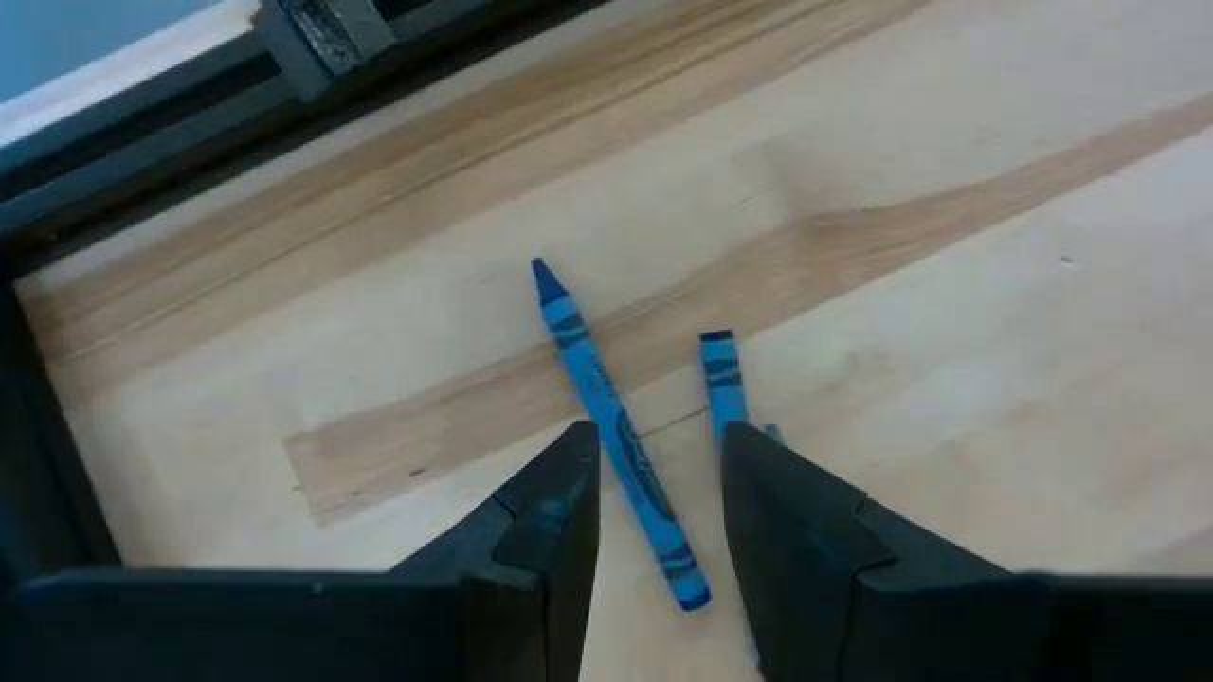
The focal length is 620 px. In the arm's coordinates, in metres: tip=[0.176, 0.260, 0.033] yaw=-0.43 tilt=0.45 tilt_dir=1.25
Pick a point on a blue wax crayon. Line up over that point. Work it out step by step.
Blue wax crayon: pixel (565, 324)
Going straight down, the gripper lands at: (662, 440)
Gap right in the image ≈ -0.023 m
Gap up in the image ≈ 0.028 m
Image right, in the arm's axes = (cos(yaw), sin(yaw)) = (cos(-0.43), sin(-0.43)) = (0.909, -0.417)
Image up, in the arm's axes = (-sin(yaw), cos(yaw)) = (0.417, 0.909)
Move = gap right × image right + gap up × image up = -0.023 × (0.909, -0.417) + 0.028 × (0.417, 0.909) = (-0.009, 0.035) m
New position = tip + move = (0.176, 0.260) + (-0.009, 0.035) = (0.167, 0.295) m
Distance to move = √((-0.009)² + 0.035²) = 0.036 m
Lined up to begin with (within 0.02 m)? 0.036 ≥ 0.02, so no
